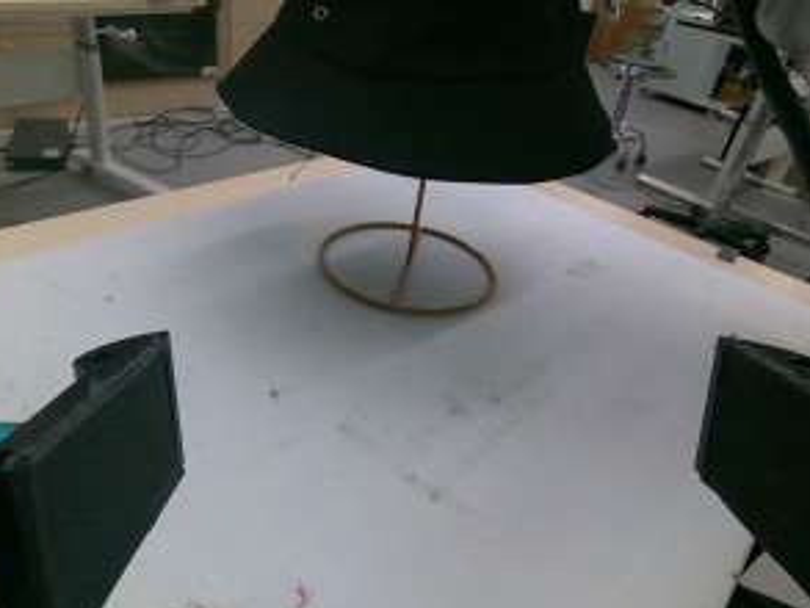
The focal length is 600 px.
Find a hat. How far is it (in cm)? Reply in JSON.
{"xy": [429, 89], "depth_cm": 36.5}
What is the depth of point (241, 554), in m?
0.286
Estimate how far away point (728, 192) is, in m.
2.630
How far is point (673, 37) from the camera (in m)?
3.861
